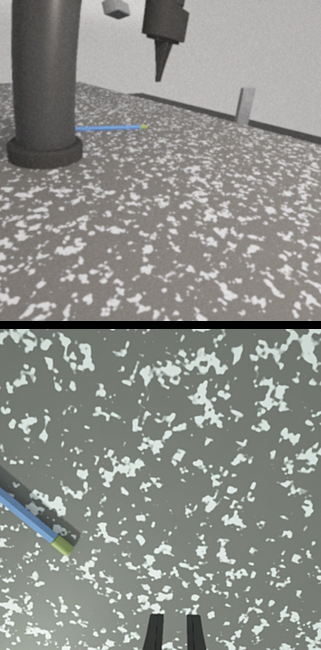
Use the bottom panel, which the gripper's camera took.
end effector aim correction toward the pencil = left by 10.3 cm, up by 1.6 cm
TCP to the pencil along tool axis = 7.6 cm
